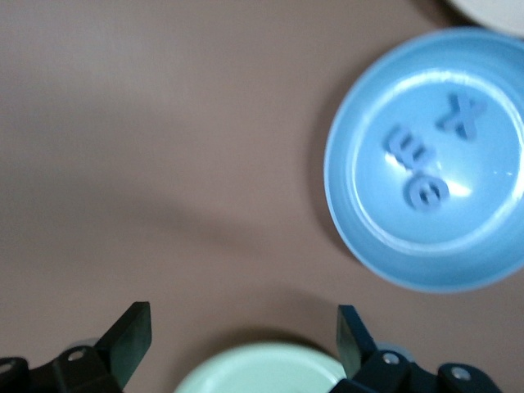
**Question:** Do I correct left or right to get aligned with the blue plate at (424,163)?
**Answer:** right

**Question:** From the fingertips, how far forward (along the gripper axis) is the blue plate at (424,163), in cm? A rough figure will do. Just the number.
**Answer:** 10

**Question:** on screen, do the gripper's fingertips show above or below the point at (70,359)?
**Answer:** above

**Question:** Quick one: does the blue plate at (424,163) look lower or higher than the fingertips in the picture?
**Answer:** higher

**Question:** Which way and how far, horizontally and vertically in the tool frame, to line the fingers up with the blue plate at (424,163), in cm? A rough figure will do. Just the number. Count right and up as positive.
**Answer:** (14, 8)

